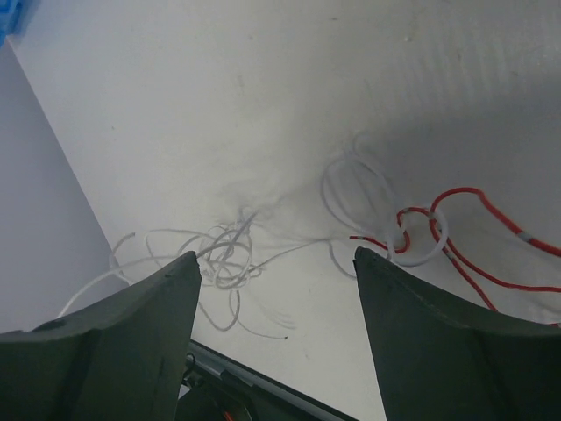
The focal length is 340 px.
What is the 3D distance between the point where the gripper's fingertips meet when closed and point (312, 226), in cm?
4.0

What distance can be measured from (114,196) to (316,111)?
379 mm

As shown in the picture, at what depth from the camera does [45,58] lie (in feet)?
1.407

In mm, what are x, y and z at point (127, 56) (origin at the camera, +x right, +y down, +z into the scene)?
(-119, -123, 262)

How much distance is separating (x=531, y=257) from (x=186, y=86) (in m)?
0.204

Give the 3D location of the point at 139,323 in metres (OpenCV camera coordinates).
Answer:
(-0.035, 0.027, 0.084)

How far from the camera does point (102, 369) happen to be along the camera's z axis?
0.067 meters

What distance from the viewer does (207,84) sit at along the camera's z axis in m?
0.202

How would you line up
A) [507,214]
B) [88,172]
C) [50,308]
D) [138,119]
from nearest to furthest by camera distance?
[507,214] < [138,119] < [88,172] < [50,308]

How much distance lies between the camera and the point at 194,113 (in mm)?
225

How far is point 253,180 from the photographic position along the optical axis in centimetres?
20.6

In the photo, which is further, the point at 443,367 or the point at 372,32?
the point at 372,32

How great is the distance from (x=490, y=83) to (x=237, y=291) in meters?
0.231

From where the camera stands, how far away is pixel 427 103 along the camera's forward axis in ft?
0.380

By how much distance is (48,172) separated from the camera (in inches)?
23.99

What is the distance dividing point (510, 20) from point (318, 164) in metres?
0.089

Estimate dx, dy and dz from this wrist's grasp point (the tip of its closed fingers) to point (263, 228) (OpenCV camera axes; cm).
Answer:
(-1.0, -0.9, 6.9)

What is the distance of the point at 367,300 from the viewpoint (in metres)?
0.130

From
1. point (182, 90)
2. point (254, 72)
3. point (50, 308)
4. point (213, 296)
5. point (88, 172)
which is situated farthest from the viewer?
point (50, 308)

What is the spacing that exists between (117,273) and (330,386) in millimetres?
534

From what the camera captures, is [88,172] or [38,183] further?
[38,183]

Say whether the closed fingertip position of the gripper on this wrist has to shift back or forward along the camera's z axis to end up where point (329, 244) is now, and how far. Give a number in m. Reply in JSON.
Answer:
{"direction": "forward", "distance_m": 0.030}

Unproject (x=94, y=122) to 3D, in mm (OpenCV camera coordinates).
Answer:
(-214, -106, 388)

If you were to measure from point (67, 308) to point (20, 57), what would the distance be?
0.416 metres

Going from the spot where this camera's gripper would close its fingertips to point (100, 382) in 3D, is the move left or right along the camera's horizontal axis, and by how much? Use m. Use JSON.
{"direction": "left", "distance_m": 0.034}

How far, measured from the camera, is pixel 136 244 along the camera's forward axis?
463 millimetres
